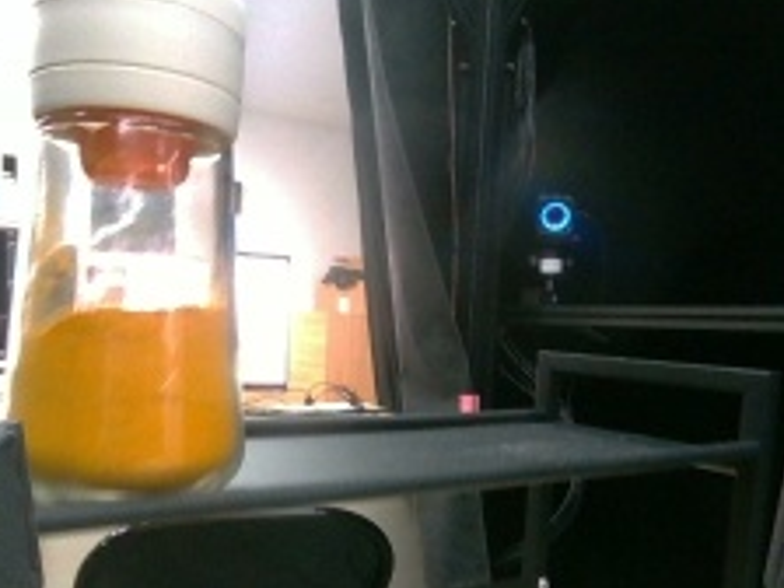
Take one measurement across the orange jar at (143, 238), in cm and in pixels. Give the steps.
True span ~ 5.4 cm
Opposite edges: (33, 238), (229, 238)
Apparent span = 229 - 33 = 196 px
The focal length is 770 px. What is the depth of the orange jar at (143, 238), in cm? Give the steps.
Distance = focal length * true span / apparent span = 770 * 5.4 / 196 = 21.2 cm
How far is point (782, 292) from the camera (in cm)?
118.0
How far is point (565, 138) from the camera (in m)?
1.525
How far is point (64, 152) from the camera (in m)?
0.208
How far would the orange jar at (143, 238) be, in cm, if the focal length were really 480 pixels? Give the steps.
Distance = focal length * true span / apparent span = 480 * 5.4 / 196 = 13.2 cm
